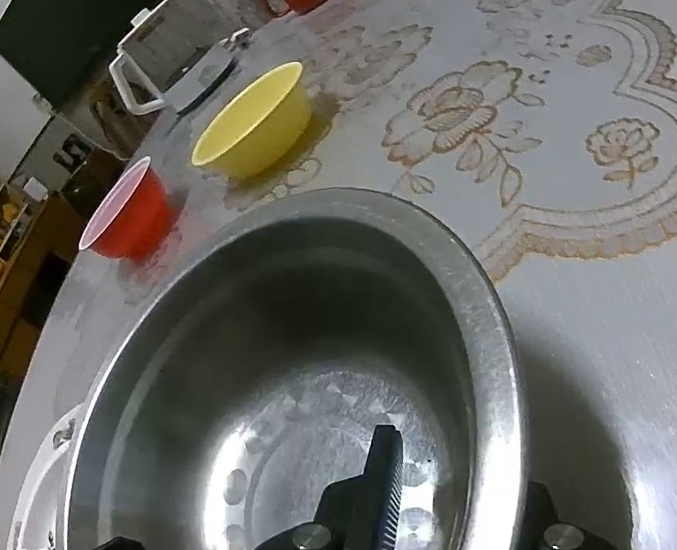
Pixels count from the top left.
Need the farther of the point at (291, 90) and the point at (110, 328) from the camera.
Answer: The point at (110, 328)
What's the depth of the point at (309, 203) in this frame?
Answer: 156 millimetres
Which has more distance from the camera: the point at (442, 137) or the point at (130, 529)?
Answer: The point at (442, 137)
